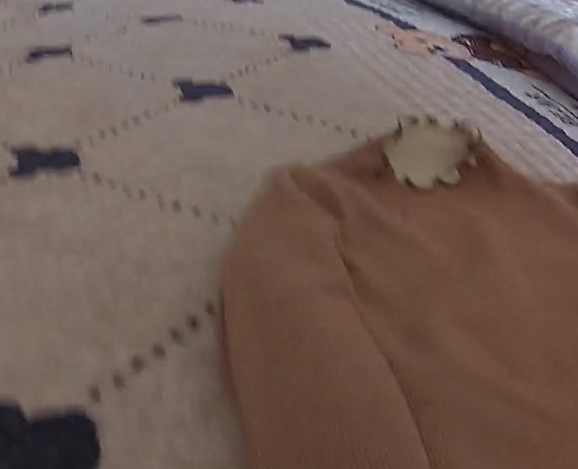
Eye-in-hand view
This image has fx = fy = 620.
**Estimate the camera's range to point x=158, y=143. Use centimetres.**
51.0 centimetres.

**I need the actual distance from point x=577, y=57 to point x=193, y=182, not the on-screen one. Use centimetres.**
53.8 centimetres.

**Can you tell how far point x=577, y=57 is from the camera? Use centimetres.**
71.1 centimetres.

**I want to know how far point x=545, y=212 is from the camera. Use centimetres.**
44.1 centimetres.

